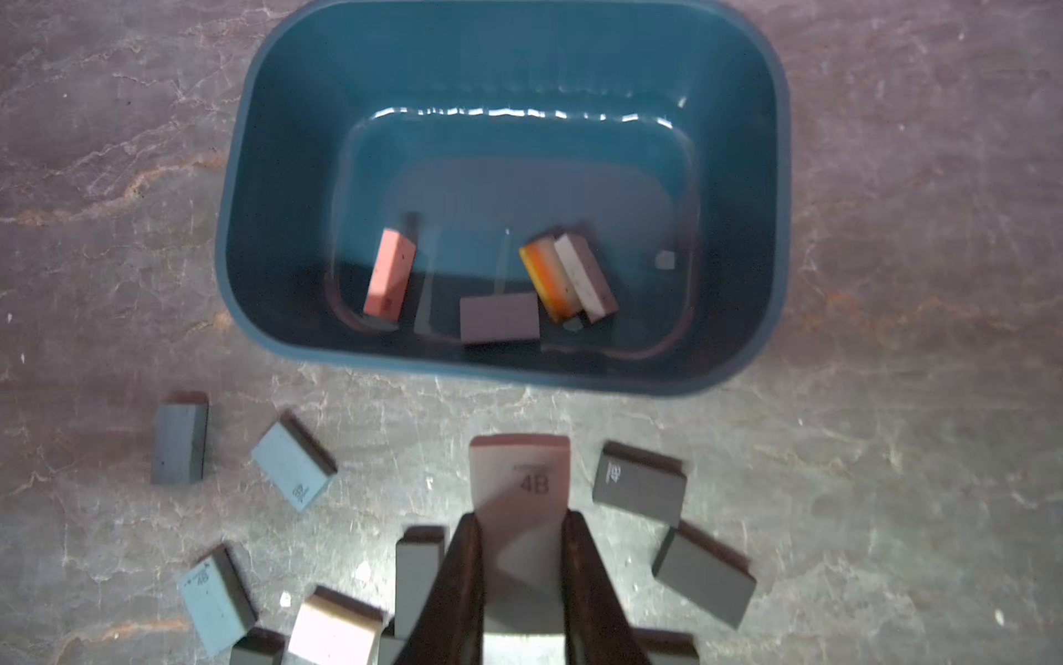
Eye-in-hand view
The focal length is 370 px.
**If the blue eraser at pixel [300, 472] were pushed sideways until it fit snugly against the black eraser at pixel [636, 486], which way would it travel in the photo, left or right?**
Right

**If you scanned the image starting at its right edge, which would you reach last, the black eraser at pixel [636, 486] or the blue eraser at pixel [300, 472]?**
The blue eraser

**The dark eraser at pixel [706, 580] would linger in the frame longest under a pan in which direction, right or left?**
Right

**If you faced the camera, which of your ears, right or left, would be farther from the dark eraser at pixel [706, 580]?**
Right

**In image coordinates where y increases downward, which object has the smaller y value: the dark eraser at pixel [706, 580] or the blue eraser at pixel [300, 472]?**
The blue eraser

